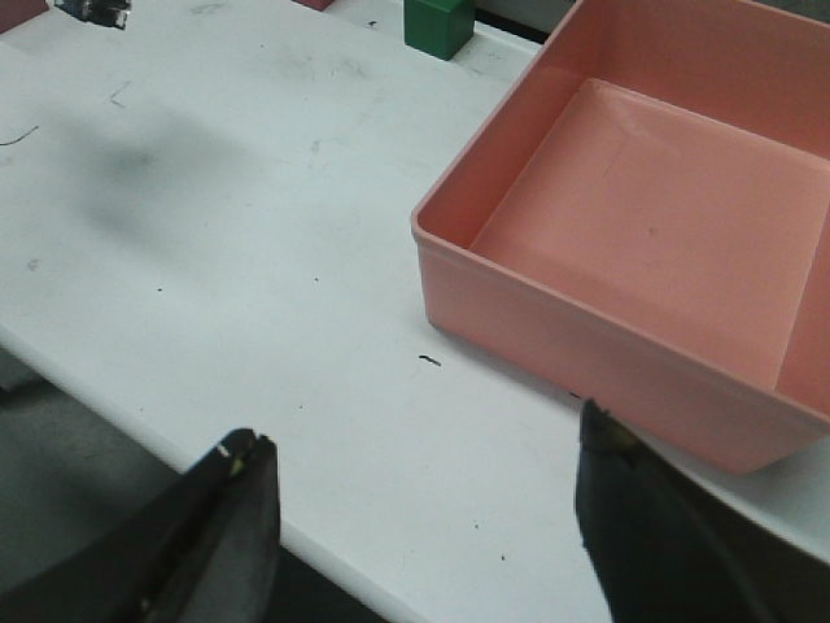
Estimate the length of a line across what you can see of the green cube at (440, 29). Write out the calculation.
Physical size ≈ 6.2 cm
Edge pixels: (405, 29), (472, 29)
Size in the image = 472 - 405 = 67 px
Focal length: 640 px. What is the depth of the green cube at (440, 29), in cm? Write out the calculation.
Distance = focal length * physical size / size in the image = 640 * 6.2 / 67 = 59.2 cm
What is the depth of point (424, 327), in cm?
43.1
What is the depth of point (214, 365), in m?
0.413
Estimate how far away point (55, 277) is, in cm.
44.9
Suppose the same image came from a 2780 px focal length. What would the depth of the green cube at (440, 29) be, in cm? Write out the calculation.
Distance = focal length * physical size / size in the image = 2780 * 6.2 / 67 = 257.3 cm
